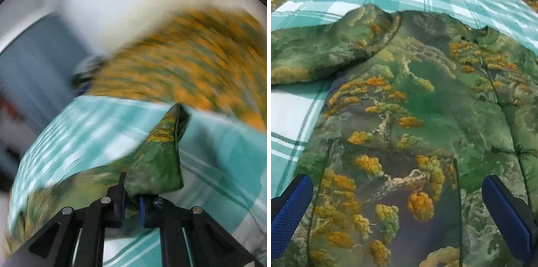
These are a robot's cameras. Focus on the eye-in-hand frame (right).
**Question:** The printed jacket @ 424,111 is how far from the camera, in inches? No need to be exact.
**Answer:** 10 in.

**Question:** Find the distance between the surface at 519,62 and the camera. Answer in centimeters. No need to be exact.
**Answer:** 39 cm.

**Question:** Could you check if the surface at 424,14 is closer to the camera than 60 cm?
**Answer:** Yes.

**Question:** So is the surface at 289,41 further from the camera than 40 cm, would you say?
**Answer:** No.

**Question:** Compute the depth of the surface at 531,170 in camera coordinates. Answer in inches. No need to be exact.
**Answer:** 9 in.

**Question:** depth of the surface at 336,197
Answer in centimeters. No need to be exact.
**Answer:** 16 cm.

